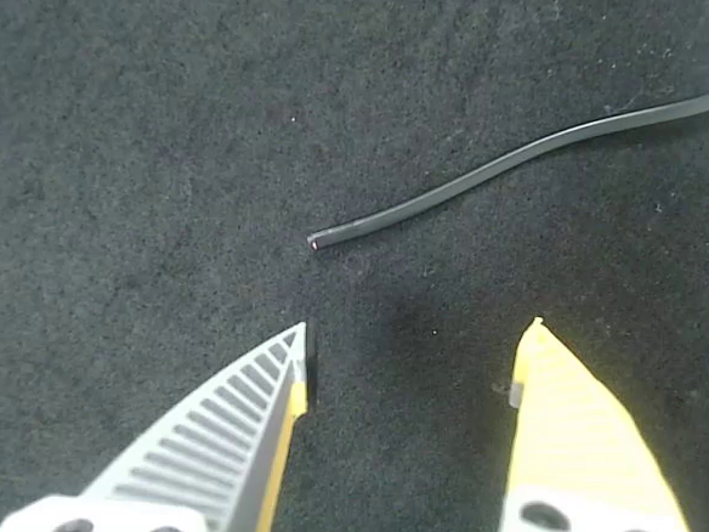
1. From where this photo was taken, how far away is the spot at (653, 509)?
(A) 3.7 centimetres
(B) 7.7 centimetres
(B)
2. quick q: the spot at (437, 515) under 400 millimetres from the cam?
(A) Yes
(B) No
(A)
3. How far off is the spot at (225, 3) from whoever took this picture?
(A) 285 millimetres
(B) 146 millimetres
(B)
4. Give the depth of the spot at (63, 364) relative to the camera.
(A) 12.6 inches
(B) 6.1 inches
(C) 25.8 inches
(B)
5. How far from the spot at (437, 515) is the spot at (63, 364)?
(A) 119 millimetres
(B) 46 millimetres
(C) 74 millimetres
(A)
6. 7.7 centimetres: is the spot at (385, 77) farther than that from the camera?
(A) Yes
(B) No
(A)
